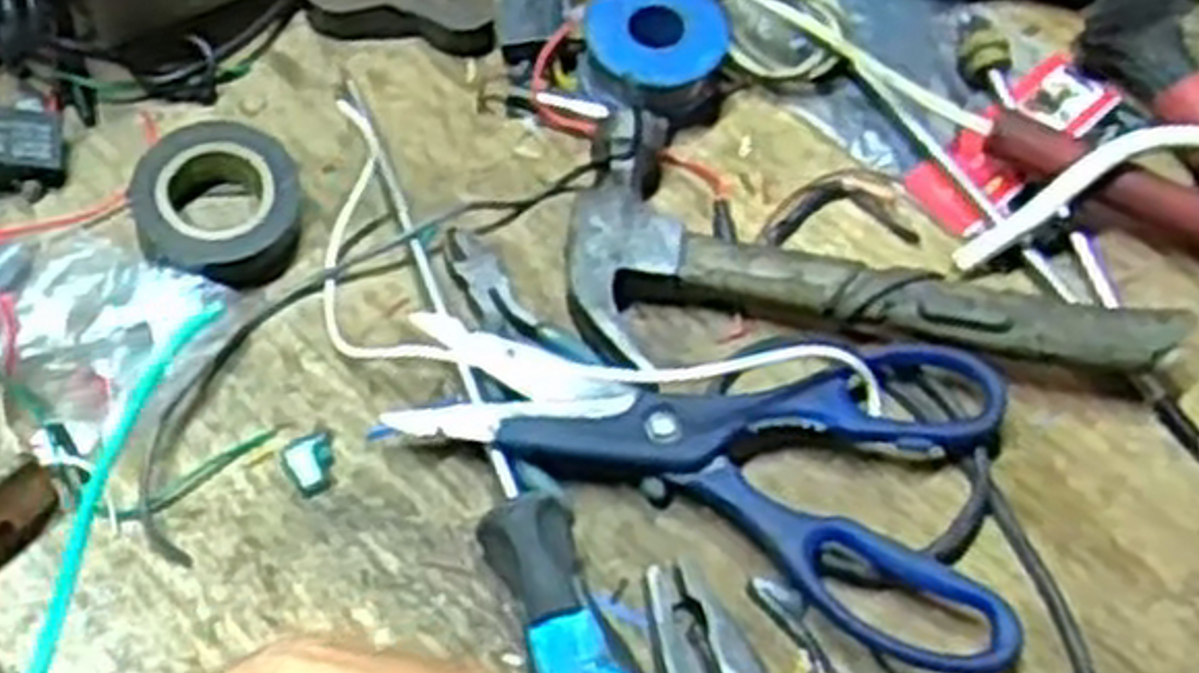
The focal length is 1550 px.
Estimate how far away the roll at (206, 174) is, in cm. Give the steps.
Edges: (128, 205), (303, 205)
Actual size ≈ 6.4 cm
Apparent size = 303 - 128 = 175 px
Depth = focal length * actual size / apparent size = 1550 * 6.4 / 175 = 56.7 cm
